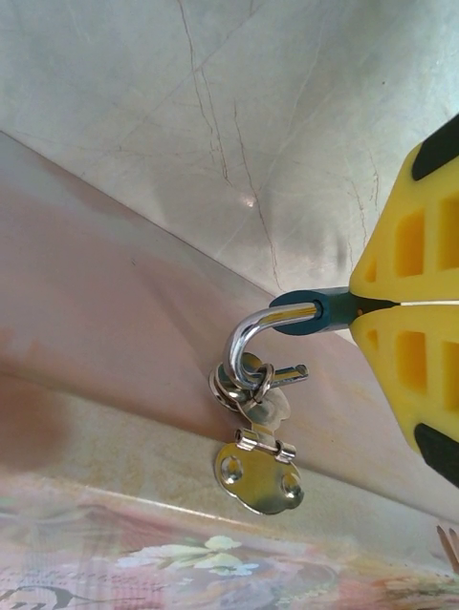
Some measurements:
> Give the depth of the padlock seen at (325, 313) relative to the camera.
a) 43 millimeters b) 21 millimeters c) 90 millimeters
c
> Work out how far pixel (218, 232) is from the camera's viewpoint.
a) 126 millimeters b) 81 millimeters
a
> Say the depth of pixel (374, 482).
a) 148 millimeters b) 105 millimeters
b
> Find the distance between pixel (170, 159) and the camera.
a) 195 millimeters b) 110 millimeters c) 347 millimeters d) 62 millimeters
b
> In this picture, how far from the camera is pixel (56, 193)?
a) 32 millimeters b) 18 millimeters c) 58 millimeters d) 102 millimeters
d
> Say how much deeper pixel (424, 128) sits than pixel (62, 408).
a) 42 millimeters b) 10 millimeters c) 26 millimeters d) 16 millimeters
a
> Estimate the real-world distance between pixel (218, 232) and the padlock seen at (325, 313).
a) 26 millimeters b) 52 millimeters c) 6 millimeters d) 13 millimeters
b
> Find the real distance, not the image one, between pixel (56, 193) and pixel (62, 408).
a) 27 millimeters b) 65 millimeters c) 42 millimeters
b
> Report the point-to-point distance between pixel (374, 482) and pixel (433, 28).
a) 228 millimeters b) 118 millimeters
b
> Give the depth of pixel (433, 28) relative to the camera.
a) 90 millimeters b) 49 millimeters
a
